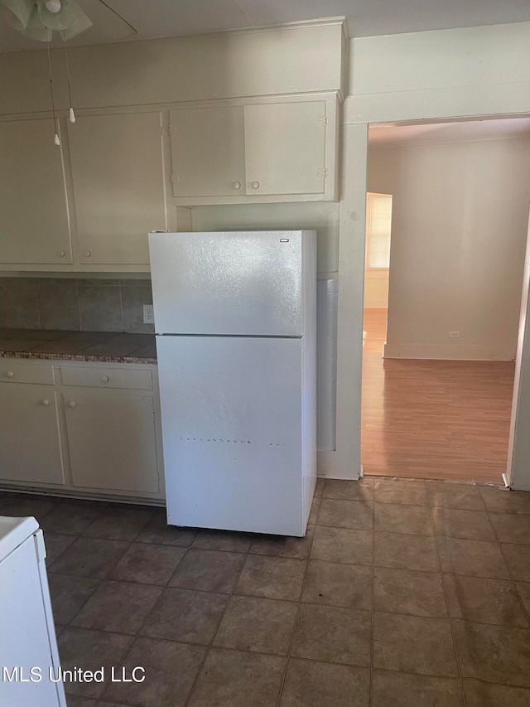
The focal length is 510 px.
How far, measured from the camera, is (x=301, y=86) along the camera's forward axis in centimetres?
237

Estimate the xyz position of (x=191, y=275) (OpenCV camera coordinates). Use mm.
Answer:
(-316, -336, 2189)

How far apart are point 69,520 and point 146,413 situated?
2.32 ft

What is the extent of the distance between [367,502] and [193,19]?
2486 millimetres

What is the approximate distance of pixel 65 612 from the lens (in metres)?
2.01

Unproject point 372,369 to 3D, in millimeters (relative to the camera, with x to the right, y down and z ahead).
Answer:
(1135, 167, 5371)

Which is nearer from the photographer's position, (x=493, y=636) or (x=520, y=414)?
(x=493, y=636)

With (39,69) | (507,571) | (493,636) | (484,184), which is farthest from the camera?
(484,184)

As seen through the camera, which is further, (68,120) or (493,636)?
(68,120)

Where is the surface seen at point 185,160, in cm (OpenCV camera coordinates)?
(-40, -96, 254)

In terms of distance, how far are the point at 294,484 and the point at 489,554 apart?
3.03 feet

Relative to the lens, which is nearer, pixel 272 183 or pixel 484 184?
pixel 272 183

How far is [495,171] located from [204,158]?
3.95m

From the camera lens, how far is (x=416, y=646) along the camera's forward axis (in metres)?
1.79

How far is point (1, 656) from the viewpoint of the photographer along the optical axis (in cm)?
98

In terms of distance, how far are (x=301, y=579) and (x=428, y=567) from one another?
0.56m

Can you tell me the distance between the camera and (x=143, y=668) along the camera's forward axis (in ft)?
5.69

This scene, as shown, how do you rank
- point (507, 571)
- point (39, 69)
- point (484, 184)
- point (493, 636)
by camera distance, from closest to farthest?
point (493, 636), point (507, 571), point (39, 69), point (484, 184)

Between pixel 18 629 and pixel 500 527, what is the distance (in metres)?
2.21

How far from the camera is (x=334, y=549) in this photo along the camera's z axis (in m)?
2.34

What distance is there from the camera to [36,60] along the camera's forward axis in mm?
2586

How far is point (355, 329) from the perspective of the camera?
2.79 meters

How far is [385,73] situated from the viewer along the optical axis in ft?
8.28
